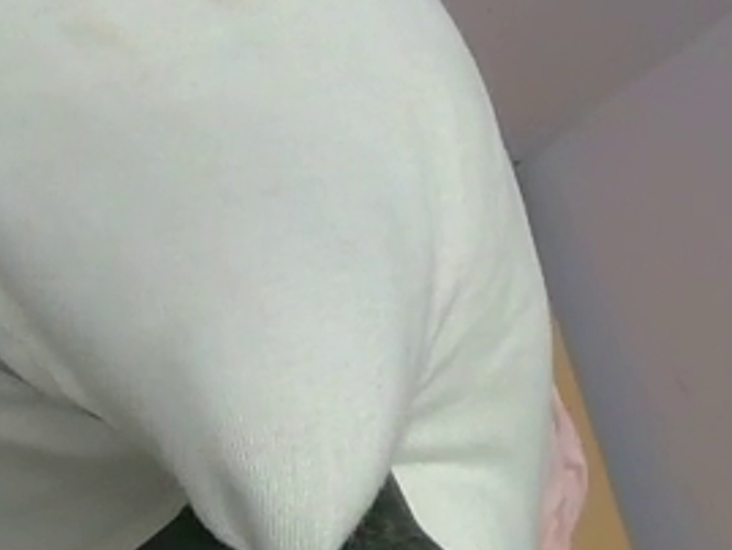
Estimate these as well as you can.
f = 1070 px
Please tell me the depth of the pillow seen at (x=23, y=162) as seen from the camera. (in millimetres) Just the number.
147
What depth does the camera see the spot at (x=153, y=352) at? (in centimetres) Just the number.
12.8
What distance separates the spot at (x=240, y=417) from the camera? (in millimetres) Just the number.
120
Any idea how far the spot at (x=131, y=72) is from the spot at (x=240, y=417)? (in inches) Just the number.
2.4
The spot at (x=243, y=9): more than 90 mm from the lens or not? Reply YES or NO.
YES
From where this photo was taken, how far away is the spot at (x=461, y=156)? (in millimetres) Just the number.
174
